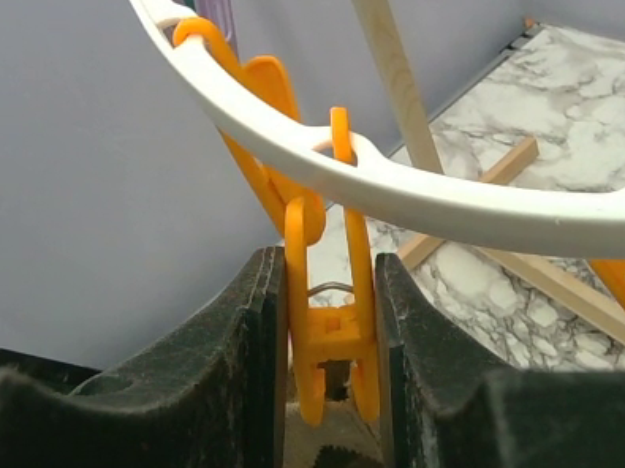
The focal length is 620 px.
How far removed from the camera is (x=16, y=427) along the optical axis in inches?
1.60

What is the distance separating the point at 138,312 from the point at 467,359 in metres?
0.697

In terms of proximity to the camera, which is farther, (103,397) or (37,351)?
(37,351)

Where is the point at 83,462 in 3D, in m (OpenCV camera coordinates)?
(-0.017, 0.017, 0.049)

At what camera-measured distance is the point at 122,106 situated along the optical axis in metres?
0.614

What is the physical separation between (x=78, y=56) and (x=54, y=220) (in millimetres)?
168

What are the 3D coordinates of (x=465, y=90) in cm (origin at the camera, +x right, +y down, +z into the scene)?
(21.0, -19.5, 82.3)

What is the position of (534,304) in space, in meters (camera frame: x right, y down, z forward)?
(0.202, 0.064, 0.557)

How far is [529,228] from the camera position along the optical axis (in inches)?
4.19

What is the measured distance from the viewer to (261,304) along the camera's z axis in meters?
0.111

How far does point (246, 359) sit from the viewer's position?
9.4cm

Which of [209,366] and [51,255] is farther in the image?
[51,255]

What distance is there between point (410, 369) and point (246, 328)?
0.099 ft

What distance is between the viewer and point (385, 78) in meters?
0.503

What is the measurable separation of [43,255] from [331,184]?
59.2 cm

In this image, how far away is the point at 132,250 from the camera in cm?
69.8

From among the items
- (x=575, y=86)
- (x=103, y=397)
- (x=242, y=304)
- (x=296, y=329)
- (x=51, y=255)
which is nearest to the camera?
(x=103, y=397)

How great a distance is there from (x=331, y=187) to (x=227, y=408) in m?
0.055

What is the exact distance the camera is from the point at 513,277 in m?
0.584

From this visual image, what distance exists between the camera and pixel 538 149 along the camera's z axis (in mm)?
664

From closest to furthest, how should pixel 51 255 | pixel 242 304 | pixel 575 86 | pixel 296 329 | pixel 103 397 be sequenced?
1. pixel 103 397
2. pixel 242 304
3. pixel 296 329
4. pixel 51 255
5. pixel 575 86

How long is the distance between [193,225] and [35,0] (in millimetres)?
289

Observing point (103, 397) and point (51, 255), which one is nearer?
point (103, 397)
